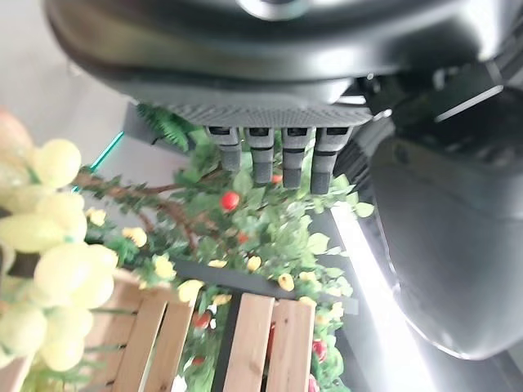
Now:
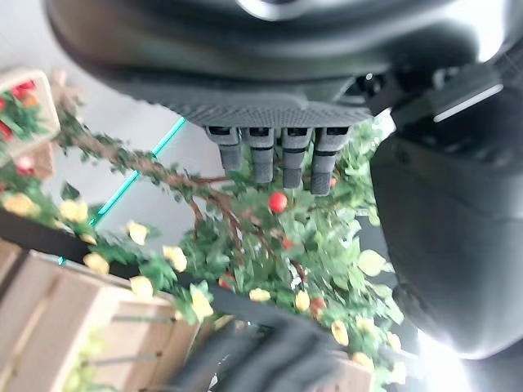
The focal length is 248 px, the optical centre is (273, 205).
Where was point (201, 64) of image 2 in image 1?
on the gripper
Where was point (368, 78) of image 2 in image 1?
on the gripper
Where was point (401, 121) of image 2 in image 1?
on the gripper
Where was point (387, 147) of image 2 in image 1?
on the gripper
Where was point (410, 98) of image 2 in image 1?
on the gripper
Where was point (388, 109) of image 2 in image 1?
on the gripper
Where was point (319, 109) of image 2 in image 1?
on the gripper
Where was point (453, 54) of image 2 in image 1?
on the gripper
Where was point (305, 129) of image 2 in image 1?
on the gripper
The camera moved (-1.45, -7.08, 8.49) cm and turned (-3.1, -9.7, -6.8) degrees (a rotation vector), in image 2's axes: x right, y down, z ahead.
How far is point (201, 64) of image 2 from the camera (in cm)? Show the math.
Same point in image 1: it moves with the camera, so can't triangulate
Estimated depth ≈ 4.8 cm
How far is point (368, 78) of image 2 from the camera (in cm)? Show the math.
Same point in image 1: it moves with the camera, so can't triangulate
Estimated depth ≈ 5.5 cm
